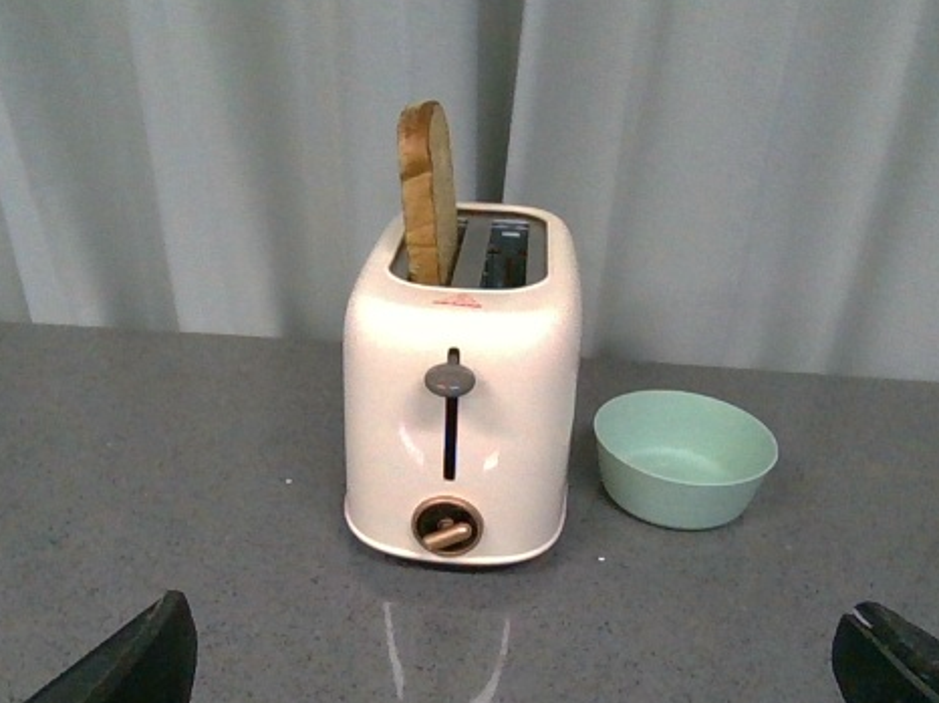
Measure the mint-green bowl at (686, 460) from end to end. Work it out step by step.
Physical size: about 11.3 cm
Edge pixels: (599, 460), (776, 460)
Size in pixels = 776 - 599 = 177 px
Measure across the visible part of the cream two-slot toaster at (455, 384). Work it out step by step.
Physical size: about 12.1 cm
Edge pixels: (345, 384), (575, 384)
Size in pixels = 575 - 345 = 230 px
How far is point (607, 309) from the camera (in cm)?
72.9
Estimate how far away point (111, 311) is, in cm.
78.1
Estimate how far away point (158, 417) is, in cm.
63.3
